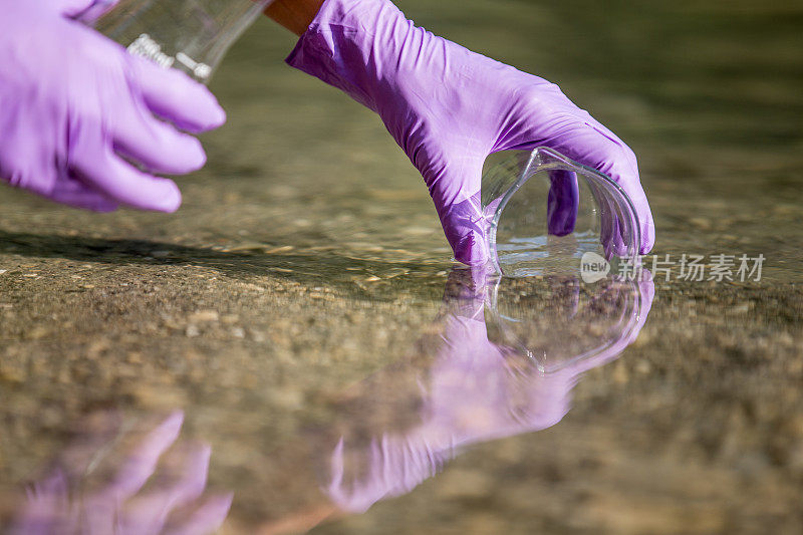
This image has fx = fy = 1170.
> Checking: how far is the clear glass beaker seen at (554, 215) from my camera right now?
58.1 centimetres
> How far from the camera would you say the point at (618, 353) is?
47.7 centimetres
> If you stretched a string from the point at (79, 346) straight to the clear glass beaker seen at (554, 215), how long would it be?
23.9 centimetres
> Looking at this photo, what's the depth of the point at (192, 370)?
46.1 centimetres
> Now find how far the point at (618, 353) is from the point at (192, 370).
17.2 centimetres
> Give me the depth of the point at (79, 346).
47.8 centimetres
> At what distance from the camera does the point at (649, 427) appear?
42.3 centimetres
